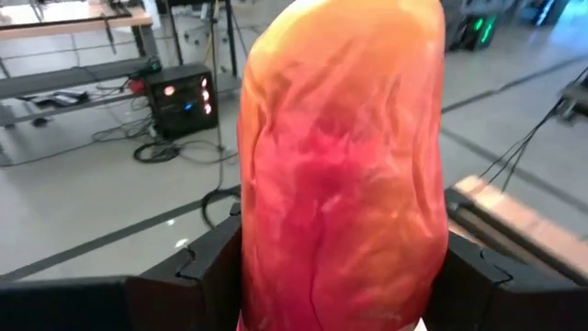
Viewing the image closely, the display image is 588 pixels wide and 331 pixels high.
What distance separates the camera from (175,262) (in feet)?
0.221

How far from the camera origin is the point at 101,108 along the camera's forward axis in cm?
275.1

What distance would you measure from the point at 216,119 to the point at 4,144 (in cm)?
162.9

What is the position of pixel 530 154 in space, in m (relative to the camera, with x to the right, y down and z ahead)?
(1.800, -0.105, 2.262)

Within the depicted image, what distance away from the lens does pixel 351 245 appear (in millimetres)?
67

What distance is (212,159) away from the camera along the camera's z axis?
7.152ft

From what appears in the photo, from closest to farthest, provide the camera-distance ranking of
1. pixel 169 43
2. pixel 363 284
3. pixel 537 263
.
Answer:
pixel 363 284 → pixel 537 263 → pixel 169 43

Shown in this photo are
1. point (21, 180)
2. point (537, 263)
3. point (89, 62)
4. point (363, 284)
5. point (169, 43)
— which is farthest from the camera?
point (169, 43)

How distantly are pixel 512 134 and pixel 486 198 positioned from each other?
2.315 meters

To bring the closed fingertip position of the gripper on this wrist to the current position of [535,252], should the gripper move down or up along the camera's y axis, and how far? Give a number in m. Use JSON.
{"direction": "down", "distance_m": 0.138}

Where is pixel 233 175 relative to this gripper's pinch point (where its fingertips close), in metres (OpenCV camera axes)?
(-0.439, 0.026, 1.931)

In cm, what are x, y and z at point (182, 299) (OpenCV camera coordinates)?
(-2.2, 2.5, 5.6)

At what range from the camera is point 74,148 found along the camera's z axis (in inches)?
89.07

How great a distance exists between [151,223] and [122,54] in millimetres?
1493

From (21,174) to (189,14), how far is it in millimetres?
3029

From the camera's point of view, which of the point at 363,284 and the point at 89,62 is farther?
the point at 89,62

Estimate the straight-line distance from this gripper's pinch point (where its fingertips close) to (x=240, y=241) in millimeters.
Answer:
35

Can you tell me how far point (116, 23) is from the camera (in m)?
1.995

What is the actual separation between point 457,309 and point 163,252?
5.584 ft

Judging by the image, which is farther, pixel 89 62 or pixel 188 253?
pixel 89 62

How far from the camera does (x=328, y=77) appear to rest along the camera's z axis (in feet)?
0.224

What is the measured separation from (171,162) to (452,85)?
2.980 metres

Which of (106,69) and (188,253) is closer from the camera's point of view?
(188,253)

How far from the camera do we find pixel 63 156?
2.189 m

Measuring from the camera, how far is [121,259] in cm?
151.1

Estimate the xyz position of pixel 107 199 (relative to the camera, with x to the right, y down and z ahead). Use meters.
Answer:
(-1.190, 0.191, 1.855)

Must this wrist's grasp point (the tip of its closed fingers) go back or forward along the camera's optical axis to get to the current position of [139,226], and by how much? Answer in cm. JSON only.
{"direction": "forward", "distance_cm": 157.6}
